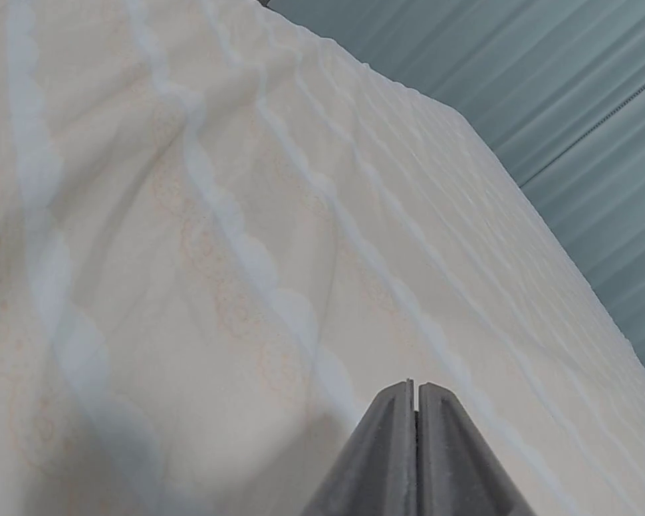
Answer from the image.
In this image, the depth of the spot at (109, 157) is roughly 13 cm.
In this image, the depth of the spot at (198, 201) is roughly 15 cm.
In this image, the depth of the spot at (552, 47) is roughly 92 cm.
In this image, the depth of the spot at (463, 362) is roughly 20 cm.
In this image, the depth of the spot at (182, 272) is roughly 13 cm.
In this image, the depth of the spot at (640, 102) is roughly 76 cm.
